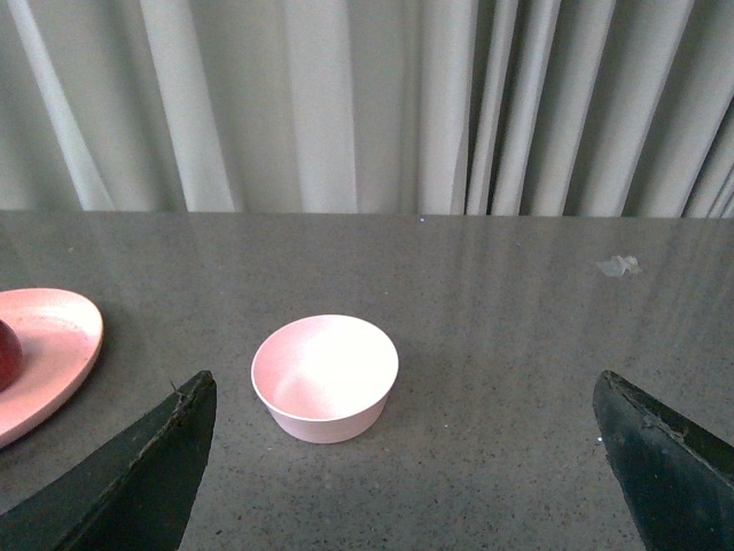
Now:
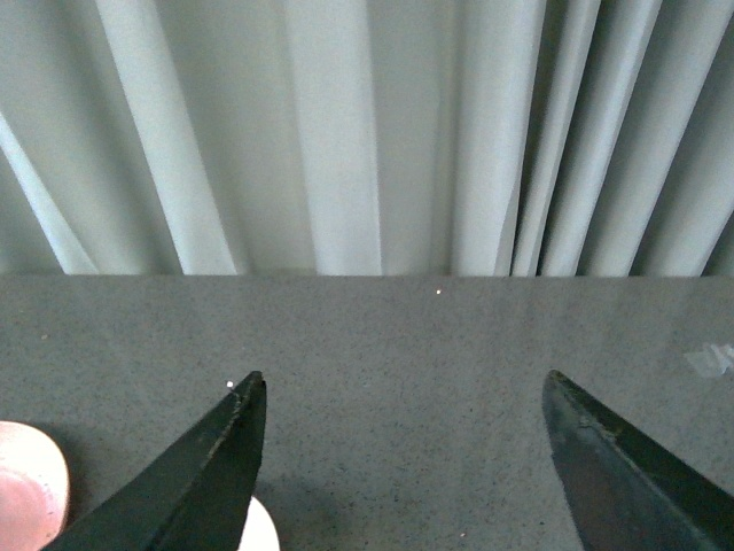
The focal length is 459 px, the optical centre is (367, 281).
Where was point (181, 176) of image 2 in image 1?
[192, 119]
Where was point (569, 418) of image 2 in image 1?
on the gripper
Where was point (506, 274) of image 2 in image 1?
[460, 213]
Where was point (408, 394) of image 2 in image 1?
[375, 284]
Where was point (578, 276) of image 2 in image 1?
[520, 215]
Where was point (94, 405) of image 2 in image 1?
[119, 290]
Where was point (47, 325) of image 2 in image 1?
[73, 242]
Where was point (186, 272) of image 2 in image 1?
[190, 209]
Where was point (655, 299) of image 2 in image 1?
[580, 230]
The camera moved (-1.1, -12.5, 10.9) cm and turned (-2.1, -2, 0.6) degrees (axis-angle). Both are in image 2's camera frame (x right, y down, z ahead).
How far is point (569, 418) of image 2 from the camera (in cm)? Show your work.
Same point in image 1: it moves with the camera, so can't triangulate
Depth ~ 8.7 cm
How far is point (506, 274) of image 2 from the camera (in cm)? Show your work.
Same point in image 1: (460, 213)
Lens distortion: small
Without the rotation = (460, 213) rotated by (2.1, 2, -0.6) degrees = (477, 194)
Parallax in y = 194 - 274 = -80 px
Pixels from centre = 194 - 281 = -87 px
Depth = (focal length * move down - pixels from centre * move ahead) / parallax = (459 * (-12.5) - (-87) * 10.9) / (-80) = (-5737.5 - (-948.3)) / (-80) = -4789.2 / (-80) = 59.9 cm
